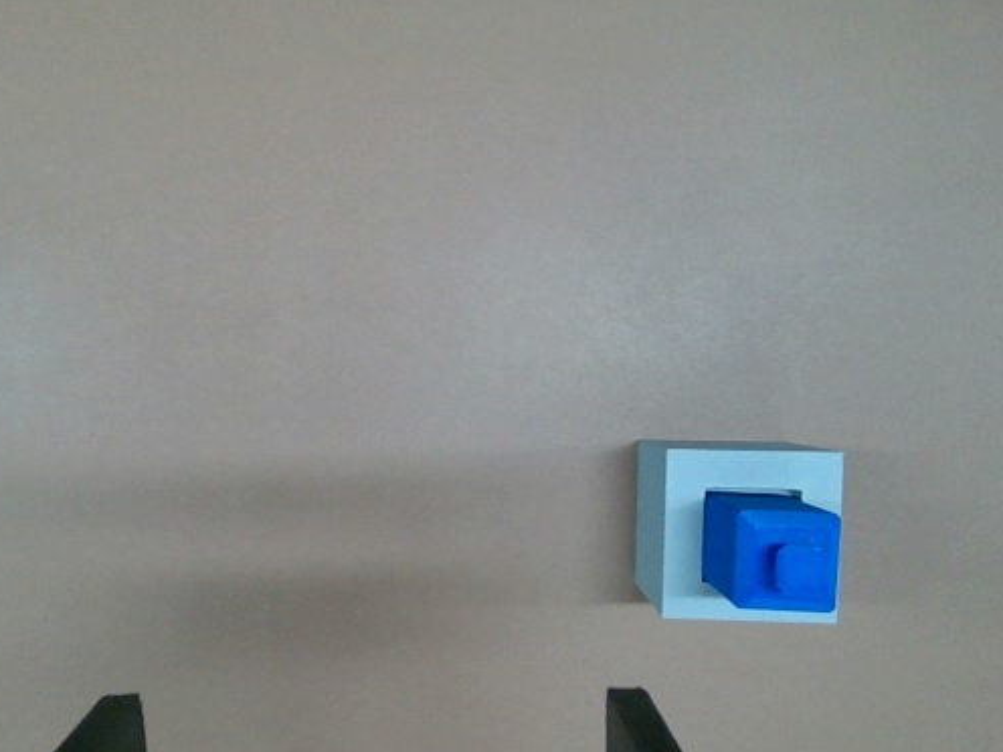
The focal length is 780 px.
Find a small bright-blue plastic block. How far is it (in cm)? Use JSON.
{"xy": [771, 546], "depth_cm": 35.2}
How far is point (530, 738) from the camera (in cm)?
49.9
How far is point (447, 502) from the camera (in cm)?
49.5
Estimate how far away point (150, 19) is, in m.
0.49
